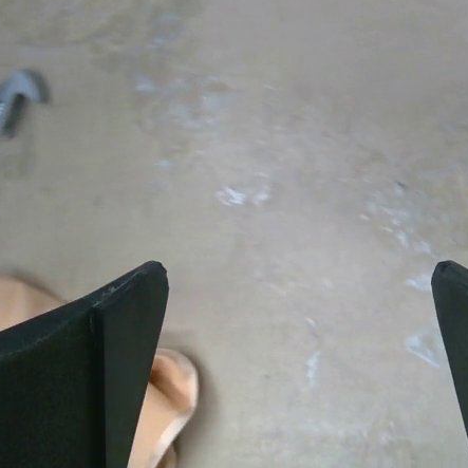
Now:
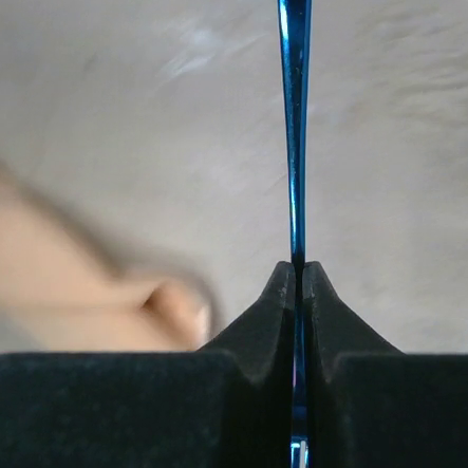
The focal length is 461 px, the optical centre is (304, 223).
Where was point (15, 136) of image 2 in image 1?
[57, 268]
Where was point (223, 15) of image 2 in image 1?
[172, 145]
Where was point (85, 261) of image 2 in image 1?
hidden
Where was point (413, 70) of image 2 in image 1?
[305, 147]
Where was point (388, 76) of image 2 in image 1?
[288, 157]
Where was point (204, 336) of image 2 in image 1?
[193, 399]
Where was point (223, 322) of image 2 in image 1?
[211, 386]
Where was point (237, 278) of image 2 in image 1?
[214, 345]
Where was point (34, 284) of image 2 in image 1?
hidden
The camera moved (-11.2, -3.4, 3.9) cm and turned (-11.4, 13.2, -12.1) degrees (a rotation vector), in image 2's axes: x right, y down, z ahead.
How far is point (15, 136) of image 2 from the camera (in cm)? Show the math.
Match in image 1: (57, 268)
Lens distortion: small
With the camera's turn undone = (57, 268) rotated by (11.4, -13.2, 12.1) degrees = (-101, 100)
Parallax in x = -101 − 15 = -116 px
Pixels from centre = -101 − 304 = -405 px
Depth = (focal length × move right − pixels from centre × move ahead) ÷ parallax = (461 × (-11.2) − (-405) × 3.9) ÷ (-116) = (-5163.2 − (-1579.5)) ÷ (-116) = -3583.7 ÷ (-116) = 30.9 cm
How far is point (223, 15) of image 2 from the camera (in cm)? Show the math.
Match in image 1: (172, 145)
Lens distortion: small
With the camera's turn undone = (172, 145) rotated by (11.4, -13.2, 12.1) degrees = (68, -11)
Parallax in x = 68 − 223 = -155 px
Pixels from centre = 68 − 304 = -236 px
Depth = (focal length × move right − pixels from centre × move ahead) ÷ parallax = (461 × (-11.2) − (-236) × 3.9) ÷ (-155) = (-5163.2 − (-920.4)) ÷ (-155) = -4242.8 ÷ (-155) = 27.4 cm
